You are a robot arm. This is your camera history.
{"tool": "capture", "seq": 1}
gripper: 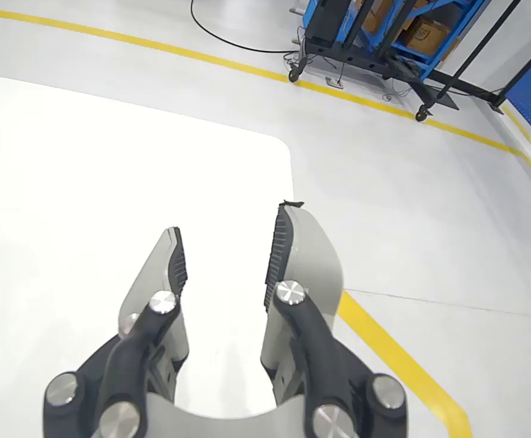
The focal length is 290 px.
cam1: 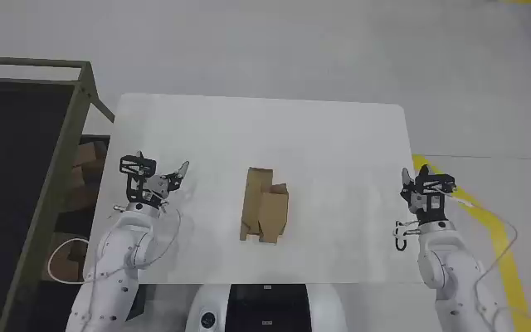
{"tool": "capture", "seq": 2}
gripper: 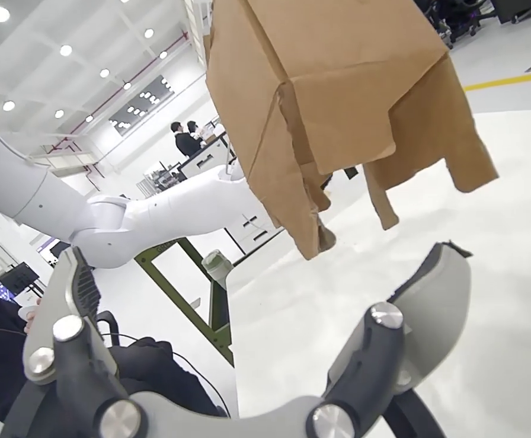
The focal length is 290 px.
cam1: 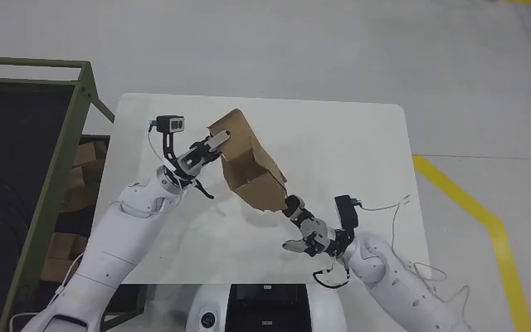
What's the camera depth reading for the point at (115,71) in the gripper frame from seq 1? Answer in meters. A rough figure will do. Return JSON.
{"estimate_m": 1.5}
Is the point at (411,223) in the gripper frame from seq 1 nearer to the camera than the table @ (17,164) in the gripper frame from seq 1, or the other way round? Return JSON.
{"estimate": "table @ (17,164) in the gripper frame from seq 1"}
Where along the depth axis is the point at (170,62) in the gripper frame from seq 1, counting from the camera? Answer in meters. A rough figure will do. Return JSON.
{"estimate_m": 1.7}
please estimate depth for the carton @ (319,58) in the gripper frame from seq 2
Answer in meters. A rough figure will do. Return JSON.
{"estimate_m": 0.1}
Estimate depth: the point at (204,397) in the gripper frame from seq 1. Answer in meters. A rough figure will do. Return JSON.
{"estimate_m": 0.2}
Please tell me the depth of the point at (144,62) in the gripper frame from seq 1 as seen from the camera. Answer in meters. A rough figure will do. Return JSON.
{"estimate_m": 1.6}
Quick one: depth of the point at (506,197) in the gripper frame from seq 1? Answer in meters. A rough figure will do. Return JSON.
{"estimate_m": 1.9}
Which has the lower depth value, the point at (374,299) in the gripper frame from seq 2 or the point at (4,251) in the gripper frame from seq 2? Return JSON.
{"estimate": "point at (374,299) in the gripper frame from seq 2"}
